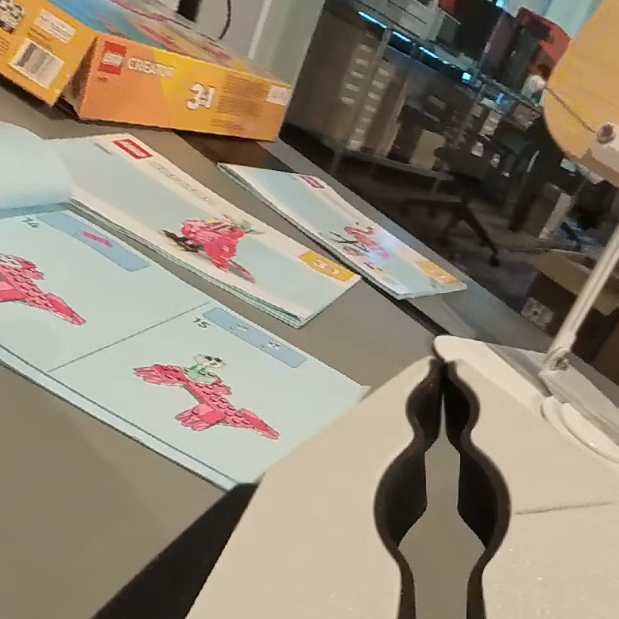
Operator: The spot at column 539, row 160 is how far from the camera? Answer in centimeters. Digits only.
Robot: 390.9
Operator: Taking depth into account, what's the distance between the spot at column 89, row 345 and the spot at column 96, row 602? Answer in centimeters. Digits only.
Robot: 12.9
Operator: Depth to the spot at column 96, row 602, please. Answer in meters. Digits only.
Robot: 0.181
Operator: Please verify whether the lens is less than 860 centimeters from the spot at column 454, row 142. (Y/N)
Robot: Y
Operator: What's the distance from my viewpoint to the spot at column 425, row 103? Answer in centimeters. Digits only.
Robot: 445.1
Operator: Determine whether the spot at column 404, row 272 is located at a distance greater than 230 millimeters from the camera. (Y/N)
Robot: Y
